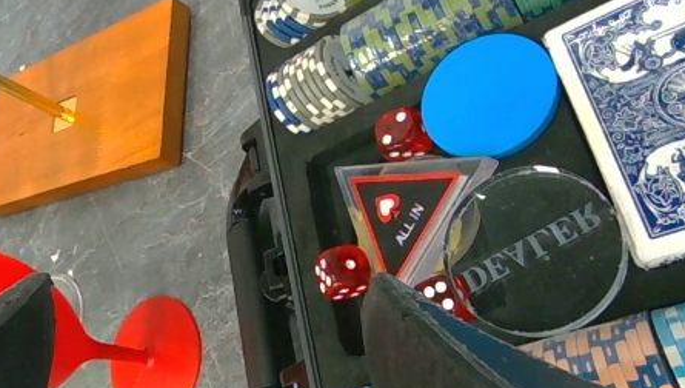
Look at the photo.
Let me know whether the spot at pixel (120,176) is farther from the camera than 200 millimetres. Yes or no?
Yes
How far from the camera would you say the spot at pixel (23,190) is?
About 472 millimetres
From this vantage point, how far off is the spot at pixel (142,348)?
About 384 millimetres
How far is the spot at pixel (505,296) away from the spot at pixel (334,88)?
About 114 millimetres
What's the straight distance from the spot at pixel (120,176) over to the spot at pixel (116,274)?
About 67 millimetres
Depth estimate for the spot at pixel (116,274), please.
About 422 millimetres
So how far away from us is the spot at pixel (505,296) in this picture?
About 239 millimetres
